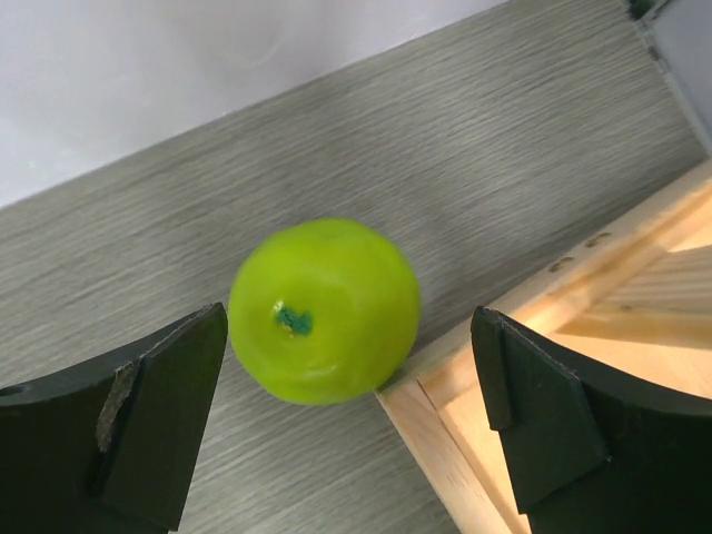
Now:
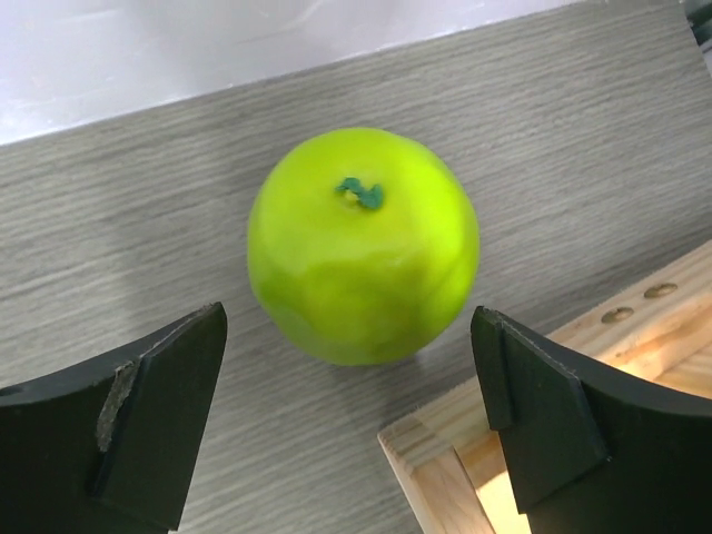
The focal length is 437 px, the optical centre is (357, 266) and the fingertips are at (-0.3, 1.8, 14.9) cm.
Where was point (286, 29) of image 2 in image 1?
[258, 65]
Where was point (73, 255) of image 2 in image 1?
[116, 264]
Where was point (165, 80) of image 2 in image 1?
[168, 119]
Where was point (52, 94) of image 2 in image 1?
[88, 141]
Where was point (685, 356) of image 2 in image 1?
[610, 290]
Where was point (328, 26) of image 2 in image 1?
[292, 57]
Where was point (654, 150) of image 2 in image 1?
[598, 118]
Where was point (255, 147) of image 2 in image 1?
[247, 162]
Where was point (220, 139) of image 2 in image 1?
[219, 159]
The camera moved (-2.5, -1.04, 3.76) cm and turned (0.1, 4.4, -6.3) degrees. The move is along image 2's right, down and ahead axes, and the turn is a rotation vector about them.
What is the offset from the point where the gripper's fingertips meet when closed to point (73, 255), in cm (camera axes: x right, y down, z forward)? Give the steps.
In image 1: (116, 264)
Lens distortion: small
With the camera's turn undone = (116, 264) rotated by (-0.1, -4.4, 6.3) degrees = (72, 235)
Disparity in y = 235 - 255 = -20 px
Pixels from centre = 235 - 266 = -31 px
Depth = (focal length × move down - pixels from centre × move ahead) / disparity = (437 × (-1.04) - (-31) × 3.76) / (-20) = (-454.48 - (-116.56)) / (-20) = -337.92 / (-20) = 16.9 cm
Right of the camera = (x - centre x) × depth / focal length = (73 - 357) × 16.9 / 437 = -11.0 cm
Down from the camera = (y - centre y) × depth / focal length = (255 - 266) × 16.9 / 437 = -0.4 cm
From the fingertips = (right, down, depth) - fingertips = (-11.0, -0.4, 16.9) - (-0.3, 1.8, 14.9) = (-10.7, -2.2, 2.0) cm
Between the fingers? no
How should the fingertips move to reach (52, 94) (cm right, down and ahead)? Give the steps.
In image 1: (88, 141)
Lens distortion: small
With the camera's turn undone = (88, 141) rotated by (-0.1, -4.4, 6.3) degrees = (56, 103)
Disparity in y = 103 - 94 = 9 px, too small to triangulate
Depth by eye ≈ 16.2 cm
Right of the camera ≈ -11.5 cm
Down from the camera ≈ -6.5 cm
From the fingertips = (right, down, depth) - fingertips = (-11.5, -6.5, 16.2) - (-0.3, 1.8, 14.9) = (-11.2, -8.3, 1.3) cm
Between the fingers? no
